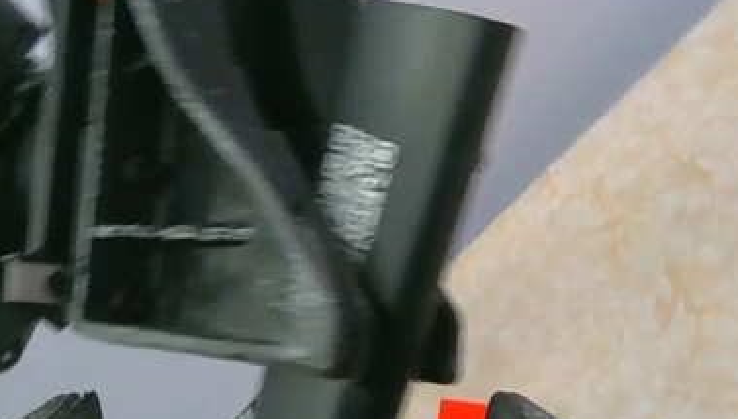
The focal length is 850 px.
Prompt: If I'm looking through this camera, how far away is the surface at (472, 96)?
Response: 0.137 meters

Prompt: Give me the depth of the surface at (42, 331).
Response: 0.724 meters

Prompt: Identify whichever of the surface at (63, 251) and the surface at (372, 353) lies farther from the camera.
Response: the surface at (63, 251)

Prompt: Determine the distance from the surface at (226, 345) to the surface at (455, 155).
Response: 0.055 meters

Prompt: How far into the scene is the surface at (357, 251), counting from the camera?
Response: 0.142 meters

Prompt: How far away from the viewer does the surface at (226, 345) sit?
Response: 0.155 meters

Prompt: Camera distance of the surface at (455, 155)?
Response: 0.138 meters

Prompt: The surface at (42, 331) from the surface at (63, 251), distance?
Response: 0.582 meters

